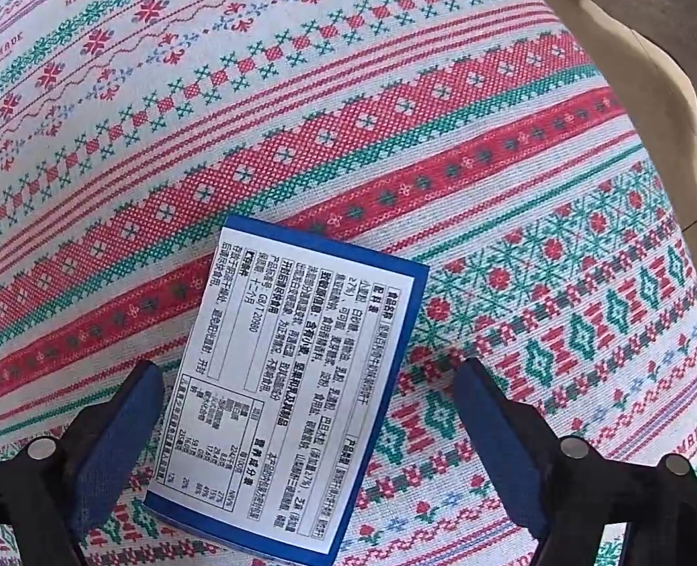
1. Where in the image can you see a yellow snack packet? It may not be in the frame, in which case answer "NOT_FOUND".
NOT_FOUND
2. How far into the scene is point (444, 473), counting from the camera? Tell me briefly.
Somewhere near 11.4 cm.
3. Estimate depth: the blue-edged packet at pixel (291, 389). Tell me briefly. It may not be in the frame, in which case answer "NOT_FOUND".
Its depth is about 10.0 cm.
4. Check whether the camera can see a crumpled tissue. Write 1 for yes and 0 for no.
0
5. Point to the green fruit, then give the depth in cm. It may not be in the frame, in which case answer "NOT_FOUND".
NOT_FOUND
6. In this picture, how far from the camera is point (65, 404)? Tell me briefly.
Around 11.7 cm.
